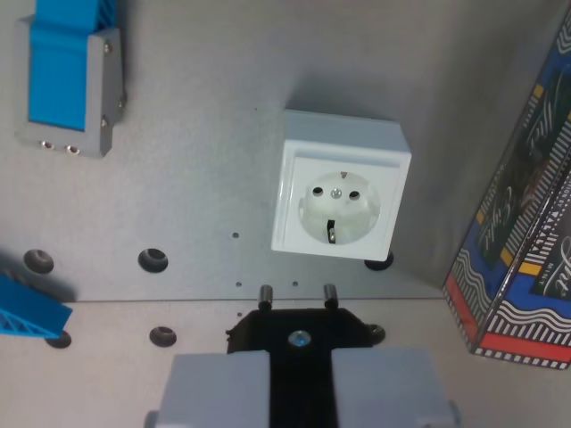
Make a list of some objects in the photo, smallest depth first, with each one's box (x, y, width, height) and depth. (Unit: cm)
blue plastic part: [29, 0, 87, 131]; 23.6 cm
white power socket: [271, 111, 140, 150]; 26.9 cm
patterned cardboard box: [443, 11, 128, 358]; 27.3 cm
blue plastic part: [0, 276, 72, 62]; 31.8 cm

